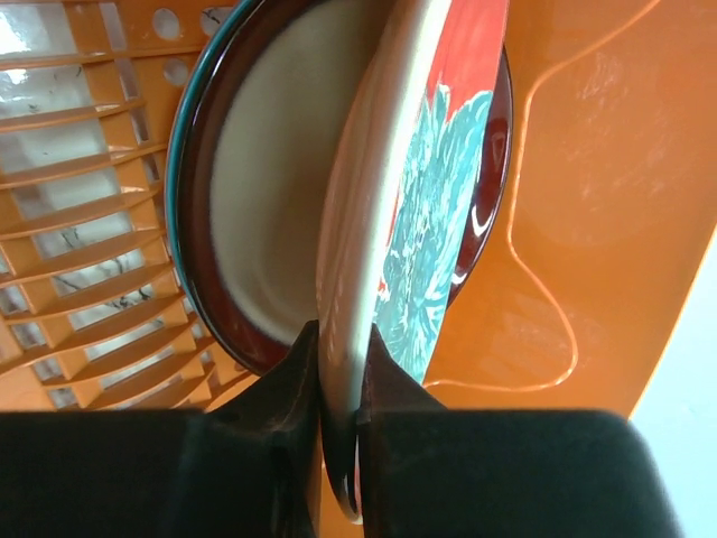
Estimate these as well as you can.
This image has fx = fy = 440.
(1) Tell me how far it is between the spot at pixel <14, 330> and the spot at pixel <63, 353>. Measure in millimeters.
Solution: Around 19 mm.
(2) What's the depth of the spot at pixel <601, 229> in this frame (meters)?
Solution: Around 0.255 m.
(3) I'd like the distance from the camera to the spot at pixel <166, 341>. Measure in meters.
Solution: Around 0.194 m.
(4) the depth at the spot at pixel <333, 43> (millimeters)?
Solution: Around 170 mm.
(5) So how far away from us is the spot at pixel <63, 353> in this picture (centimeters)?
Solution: Around 16.7 cm.
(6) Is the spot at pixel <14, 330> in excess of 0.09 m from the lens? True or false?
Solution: True.
